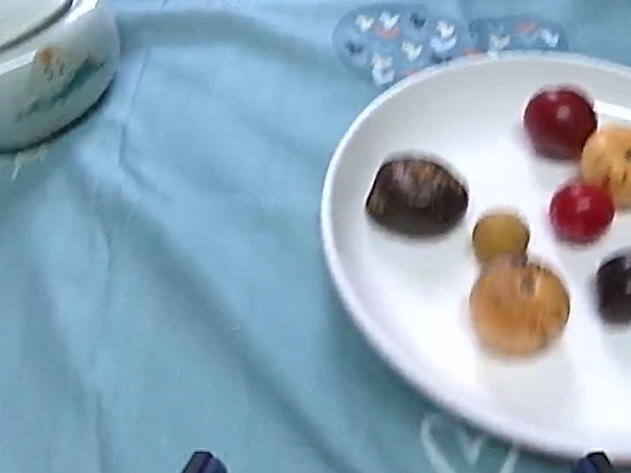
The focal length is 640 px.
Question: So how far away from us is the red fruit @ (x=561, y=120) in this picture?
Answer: Around 12.9 inches.

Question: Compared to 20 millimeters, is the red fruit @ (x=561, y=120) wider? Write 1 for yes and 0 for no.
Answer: 1

